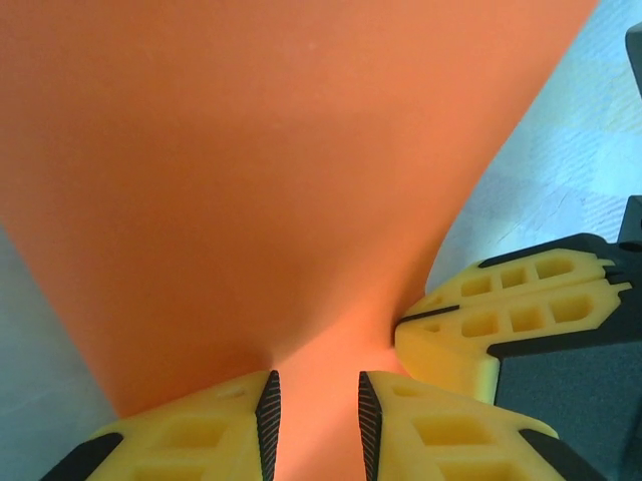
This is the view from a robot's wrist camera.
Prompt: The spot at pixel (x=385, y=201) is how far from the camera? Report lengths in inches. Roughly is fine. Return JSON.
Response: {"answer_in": 4}

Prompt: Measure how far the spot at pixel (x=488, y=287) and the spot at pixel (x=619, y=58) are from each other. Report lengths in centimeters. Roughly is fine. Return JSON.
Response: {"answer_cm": 19}

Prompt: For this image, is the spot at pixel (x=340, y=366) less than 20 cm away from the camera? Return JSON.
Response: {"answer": true}

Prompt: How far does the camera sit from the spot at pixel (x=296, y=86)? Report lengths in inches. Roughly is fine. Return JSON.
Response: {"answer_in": 3}

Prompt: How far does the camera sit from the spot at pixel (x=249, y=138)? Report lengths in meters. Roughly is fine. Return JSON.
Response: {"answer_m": 0.07}

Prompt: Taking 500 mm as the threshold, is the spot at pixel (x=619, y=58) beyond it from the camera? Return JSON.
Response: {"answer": false}

